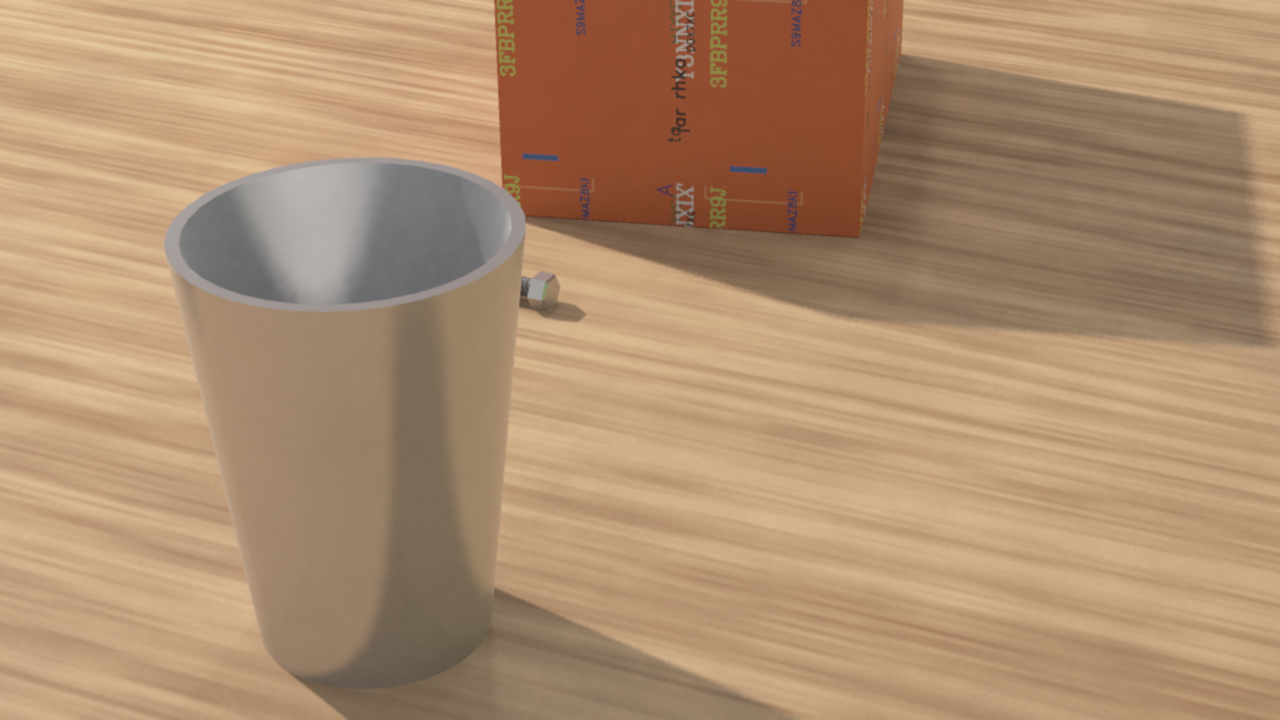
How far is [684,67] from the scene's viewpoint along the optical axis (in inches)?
27.45

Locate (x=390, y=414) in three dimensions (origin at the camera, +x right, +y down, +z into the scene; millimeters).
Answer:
(-50, 11, 477)

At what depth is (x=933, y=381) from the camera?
63.6 centimetres

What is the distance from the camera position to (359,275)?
1.750ft

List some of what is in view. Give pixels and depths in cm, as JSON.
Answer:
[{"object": "cup", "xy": [358, 402], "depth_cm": 47.4}]

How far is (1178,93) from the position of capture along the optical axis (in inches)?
31.96

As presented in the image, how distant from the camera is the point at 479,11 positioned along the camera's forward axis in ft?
2.923

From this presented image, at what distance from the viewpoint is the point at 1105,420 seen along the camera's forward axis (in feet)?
2.023

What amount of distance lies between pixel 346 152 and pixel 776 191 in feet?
0.499

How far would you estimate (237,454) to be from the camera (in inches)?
19.39

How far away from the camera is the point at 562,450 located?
0.606 meters

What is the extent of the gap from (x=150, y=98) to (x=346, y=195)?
1.032 feet

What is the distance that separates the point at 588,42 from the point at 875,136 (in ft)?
0.342

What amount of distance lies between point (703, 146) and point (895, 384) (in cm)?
11.3

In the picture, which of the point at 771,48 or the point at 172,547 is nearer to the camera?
the point at 172,547

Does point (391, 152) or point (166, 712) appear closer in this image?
point (166, 712)

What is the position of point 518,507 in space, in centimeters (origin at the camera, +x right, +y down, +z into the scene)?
(-3.0, 3.6, 58.2)

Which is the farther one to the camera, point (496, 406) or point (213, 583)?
point (213, 583)
